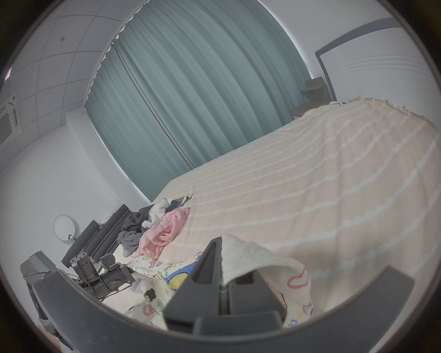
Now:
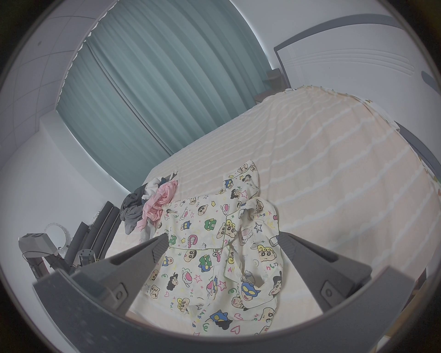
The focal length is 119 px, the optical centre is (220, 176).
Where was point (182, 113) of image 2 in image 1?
[208, 124]
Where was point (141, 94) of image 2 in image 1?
[165, 100]
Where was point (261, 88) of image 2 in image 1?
[299, 100]
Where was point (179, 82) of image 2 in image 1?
[206, 89]
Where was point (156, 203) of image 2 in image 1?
[157, 238]
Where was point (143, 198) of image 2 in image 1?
[144, 225]
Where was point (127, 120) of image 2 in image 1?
[150, 126]
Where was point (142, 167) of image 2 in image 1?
[162, 176]
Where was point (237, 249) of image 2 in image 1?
out of view
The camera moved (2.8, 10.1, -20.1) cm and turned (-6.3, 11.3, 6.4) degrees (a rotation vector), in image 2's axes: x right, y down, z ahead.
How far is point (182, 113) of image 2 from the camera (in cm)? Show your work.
In image 1: (208, 124)
Lens distortion: too large to triangulate
Estimated depth ≈ 134.0 cm
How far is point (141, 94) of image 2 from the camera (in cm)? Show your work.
In image 1: (165, 100)
Lens distortion: too large to triangulate
Estimated depth ≈ 113.0 cm
